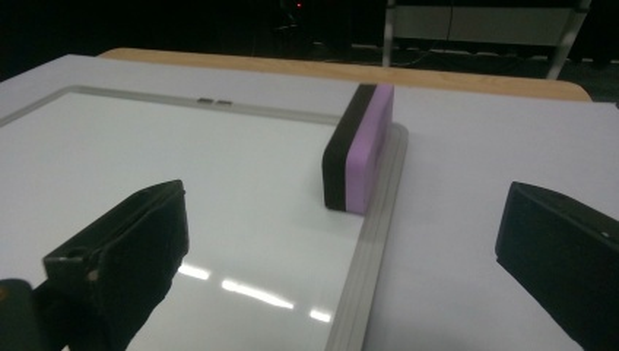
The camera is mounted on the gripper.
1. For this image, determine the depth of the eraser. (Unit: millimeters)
Around 197mm.
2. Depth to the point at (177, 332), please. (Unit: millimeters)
Roughly 170mm from the viewpoint.
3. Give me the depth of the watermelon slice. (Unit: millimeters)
This image doesn't seem to have a watermelon slice in it.
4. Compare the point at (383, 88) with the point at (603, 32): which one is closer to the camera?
The point at (383, 88) is closer to the camera.
